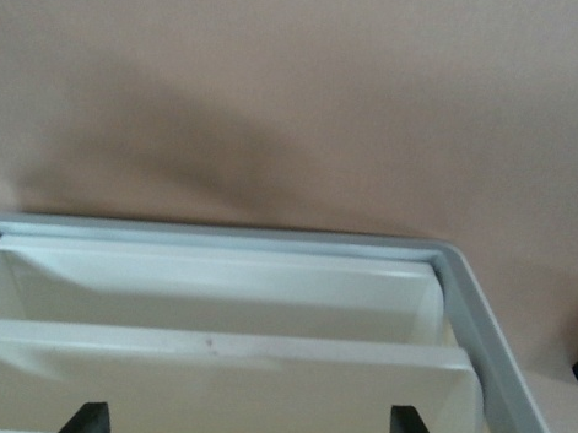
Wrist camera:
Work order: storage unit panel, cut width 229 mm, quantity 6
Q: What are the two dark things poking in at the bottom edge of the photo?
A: gripper fingertips
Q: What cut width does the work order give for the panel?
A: 229 mm
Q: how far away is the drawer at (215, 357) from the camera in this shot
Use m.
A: The distance from the camera to the drawer at (215, 357) comes out to 0.209 m.
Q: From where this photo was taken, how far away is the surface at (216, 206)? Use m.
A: The surface at (216, 206) lies at roughly 0.279 m from the camera.
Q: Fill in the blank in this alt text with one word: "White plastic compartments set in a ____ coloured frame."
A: grey
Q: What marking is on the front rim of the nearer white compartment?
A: a small reddish-brown spot
